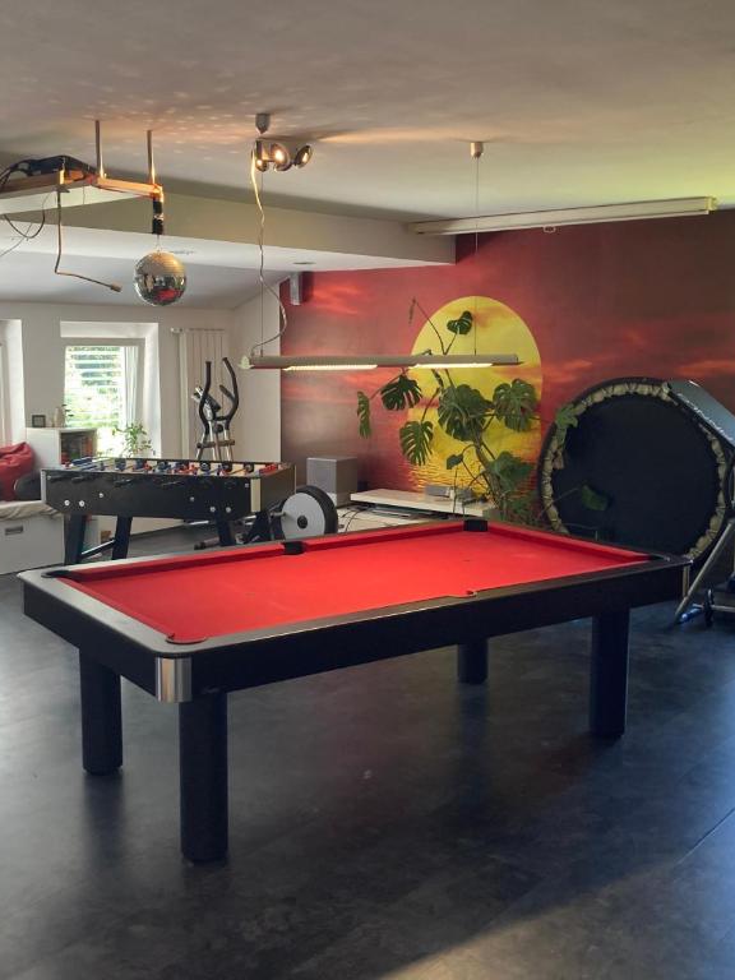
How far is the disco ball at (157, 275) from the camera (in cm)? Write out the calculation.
Opposite edges: (160, 250), (160, 306)
Physical span ≈ 23.6 cm
Span in pixels = 306 - 250 = 56 px
Focal length ≈ 1030 px
Depth = focal length * physical span / span in pixels = 1030 * 23.6 / 56 = 434.1 cm
